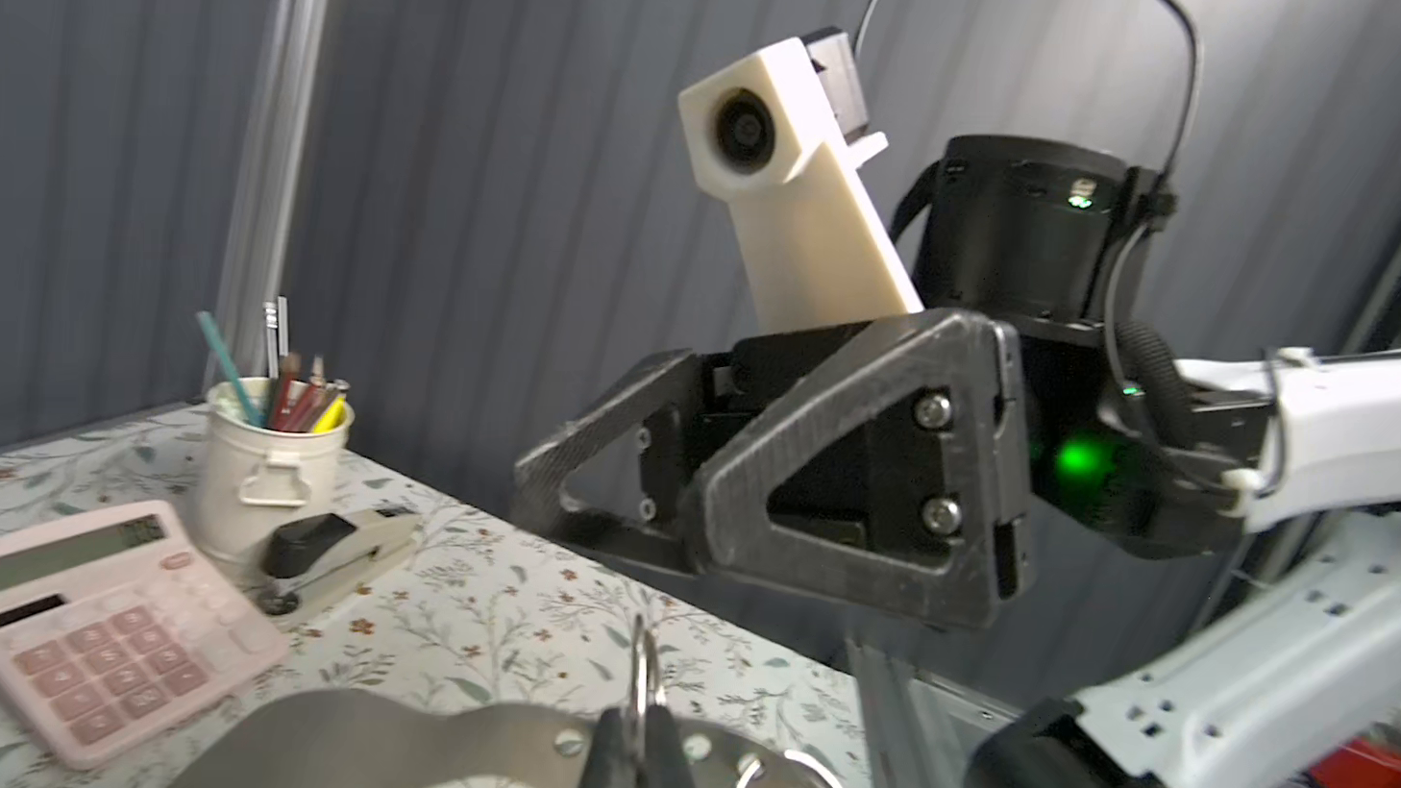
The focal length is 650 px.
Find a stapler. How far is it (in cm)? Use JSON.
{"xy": [327, 553], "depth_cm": 44.7}
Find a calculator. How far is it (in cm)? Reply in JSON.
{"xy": [109, 628], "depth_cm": 36.3}
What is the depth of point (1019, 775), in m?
0.333
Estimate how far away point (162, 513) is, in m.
0.439
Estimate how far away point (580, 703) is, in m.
0.463
